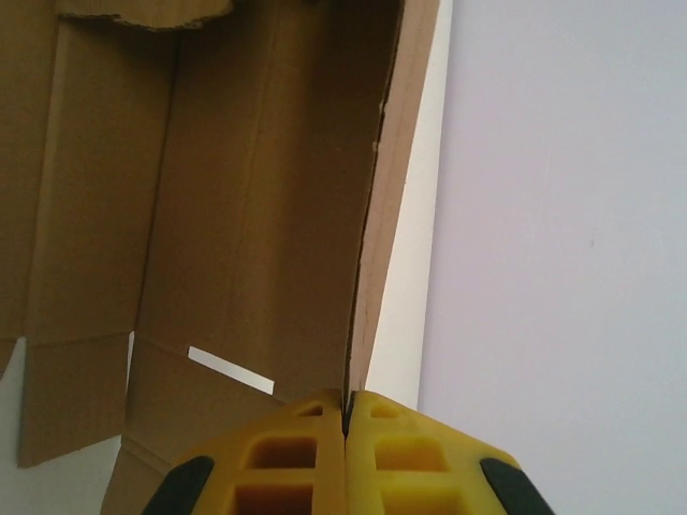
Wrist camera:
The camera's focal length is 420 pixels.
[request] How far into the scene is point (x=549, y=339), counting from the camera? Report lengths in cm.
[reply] 48.0
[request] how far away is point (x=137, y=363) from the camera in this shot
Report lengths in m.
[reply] 0.166
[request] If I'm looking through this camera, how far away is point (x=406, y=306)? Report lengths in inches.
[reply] 18.6
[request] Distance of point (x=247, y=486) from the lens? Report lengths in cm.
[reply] 5.8
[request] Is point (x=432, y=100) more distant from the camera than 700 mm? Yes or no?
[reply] no
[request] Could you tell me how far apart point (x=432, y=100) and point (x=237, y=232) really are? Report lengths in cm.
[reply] 36.9
